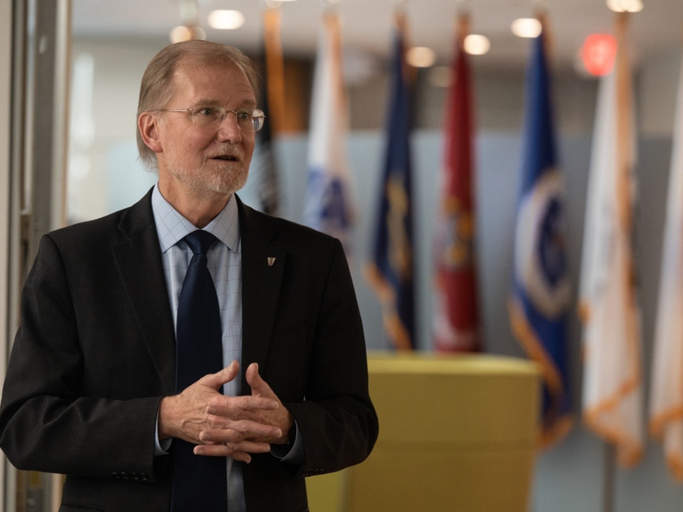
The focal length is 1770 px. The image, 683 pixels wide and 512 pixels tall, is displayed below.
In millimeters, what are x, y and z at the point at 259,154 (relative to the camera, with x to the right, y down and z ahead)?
(-489, -605, 10572)

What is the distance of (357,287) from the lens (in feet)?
36.8

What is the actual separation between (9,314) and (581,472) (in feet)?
22.0

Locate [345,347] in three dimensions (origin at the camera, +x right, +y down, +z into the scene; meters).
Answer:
(0.01, 0.18, 3.43)

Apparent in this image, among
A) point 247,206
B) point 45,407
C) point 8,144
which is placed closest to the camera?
point 45,407

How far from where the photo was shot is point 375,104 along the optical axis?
802 inches

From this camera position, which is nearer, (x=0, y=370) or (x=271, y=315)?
(x=271, y=315)

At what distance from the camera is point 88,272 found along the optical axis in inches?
126

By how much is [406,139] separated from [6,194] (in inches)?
262

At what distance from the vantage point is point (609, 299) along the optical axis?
985cm

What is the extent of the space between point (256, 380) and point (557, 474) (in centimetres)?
777

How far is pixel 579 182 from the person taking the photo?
11.0 metres

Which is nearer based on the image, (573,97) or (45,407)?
(45,407)

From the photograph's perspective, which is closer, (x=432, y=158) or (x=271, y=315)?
(x=271, y=315)

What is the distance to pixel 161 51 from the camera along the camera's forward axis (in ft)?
11.6

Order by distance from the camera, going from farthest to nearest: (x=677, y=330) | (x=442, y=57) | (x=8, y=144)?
1. (x=442, y=57)
2. (x=677, y=330)
3. (x=8, y=144)

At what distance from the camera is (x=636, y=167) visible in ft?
34.3

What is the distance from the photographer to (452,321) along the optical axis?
10263 mm

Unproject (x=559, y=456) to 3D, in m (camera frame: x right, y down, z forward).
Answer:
(1.30, 1.20, 10.55)

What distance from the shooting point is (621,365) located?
388 inches

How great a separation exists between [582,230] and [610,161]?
0.98 metres

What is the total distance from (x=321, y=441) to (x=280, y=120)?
317 inches

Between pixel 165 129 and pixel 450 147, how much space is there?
7.26m
